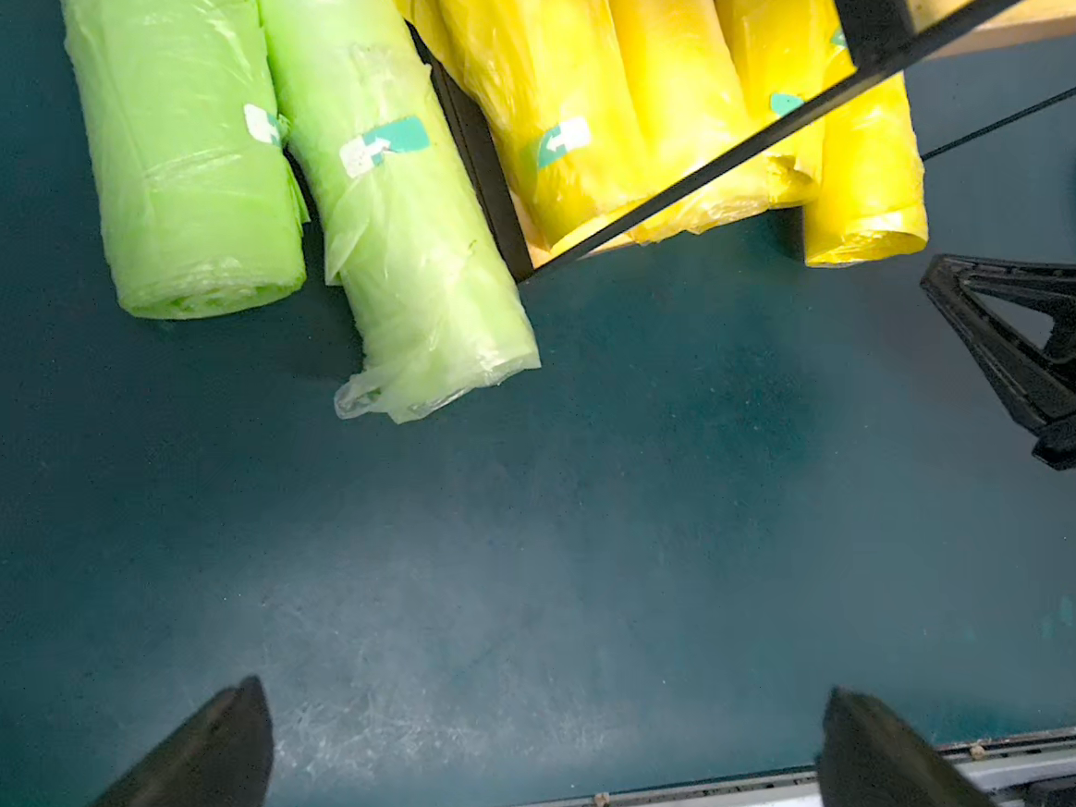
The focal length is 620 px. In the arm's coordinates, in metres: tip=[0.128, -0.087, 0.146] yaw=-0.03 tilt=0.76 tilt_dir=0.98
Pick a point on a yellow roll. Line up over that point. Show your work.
Yellow roll: at (535, 62)
Spot straight below the gripper: (366, 585)
Gap right in the image ≈ 0.037 m
Gap up in the image ≈ 0.164 m
Image right, in the arm's axes = (cos(yaw), sin(yaw)) = (cos(-0.03), sin(-0.03)) = (1.000, -0.030)
Image up, in the arm's axes = (-sin(yaw), cos(yaw)) = (0.030, 1.000)
Move = gap right × image right + gap up × image up = 0.037 × (1.000, -0.030) + 0.164 × (0.030, 1.000) = (0.042, 0.163) m
New position = tip + move = (0.128, -0.087) + (0.042, 0.163) = (0.170, 0.076) m
Length of the move = √(0.042² + 0.163²) = 0.168 m
Lined up before the move (within 0.02 m)? 0.168 ≥ 0.02, so no
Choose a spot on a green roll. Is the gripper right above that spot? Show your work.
Green roll: at (412, 259)
Spot straight below the gripper: (366, 585)
Gap right in the image ≈ 0.001 m
Gap up in the image ≈ 0.099 m
Image right, in the arm's axes = (cos(yaw), sin(yaw)) = (cos(-0.03), sin(-0.03)) = (1.000, -0.030)
Image up, in the arm's axes = (-sin(yaw), cos(yaw)) = (0.030, 1.000)
Move = gap right × image right + gap up × image up = 0.001 × (1.000, -0.030) + 0.099 × (0.030, 1.000) = (0.004, 0.099) m
New position = tip + move = (0.128, -0.087) + (0.004, 0.099) = (0.132, 0.012) m
Length of the move = √(0.004² + 0.099²) = 0.099 m
Lined up (within 0.02 m)? 0.099 ≥ 0.02, so no
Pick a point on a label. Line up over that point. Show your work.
Label: at (400, 135)
Spot straight below the gripper: (366, 585)
Gap right in the image ≈ -0.004 m
Gap up in the image ≈ 0.135 m
Image right, in the arm's axes = (cos(yaw), sin(yaw)) = (cos(-0.03), sin(-0.03)) = (1.000, -0.030)
Image up, in the arm's axes = (-sin(yaw), cos(yaw)) = (0.030, 1.000)
Move = gap right × image right + gap up × image up = -0.004 × (1.000, -0.030) + 0.135 × (0.030, 1.000) = (0.000, 0.135) m
New position = tip + move = (0.128, -0.087) + (0.000, 0.135) = (0.128, 0.048) m
Length of the move = √(0.000² + 0.135²) = 0.135 m
Lined up before the move (within 0.02 m)? 0.135 ≥ 0.02, so no
